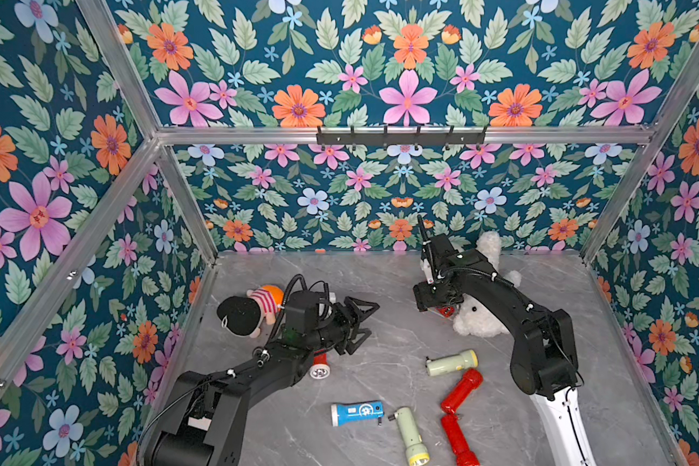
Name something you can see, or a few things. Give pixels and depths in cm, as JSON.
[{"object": "blue flashlight", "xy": [339, 413], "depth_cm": 86.6}, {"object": "red flashlight", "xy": [467, 461], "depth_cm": 81.0}, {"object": "red flashlight", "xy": [472, 379], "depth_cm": 92.6}, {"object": "black hook rail", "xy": [353, 139], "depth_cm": 93.8}]
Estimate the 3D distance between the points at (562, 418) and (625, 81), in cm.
74.6
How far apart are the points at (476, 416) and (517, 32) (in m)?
0.812
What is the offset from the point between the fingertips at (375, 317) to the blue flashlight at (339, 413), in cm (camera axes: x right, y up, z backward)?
-7.9, -20.8, 2.3
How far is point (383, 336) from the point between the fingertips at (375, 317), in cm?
16.5
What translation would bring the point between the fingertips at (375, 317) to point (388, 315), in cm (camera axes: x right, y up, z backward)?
3.2, -0.6, -19.3
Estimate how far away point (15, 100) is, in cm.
61.2
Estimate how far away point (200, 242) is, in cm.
120.2
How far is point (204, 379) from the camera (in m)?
0.501
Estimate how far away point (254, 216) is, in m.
1.145
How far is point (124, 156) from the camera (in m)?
0.868
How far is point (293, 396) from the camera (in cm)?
93.8
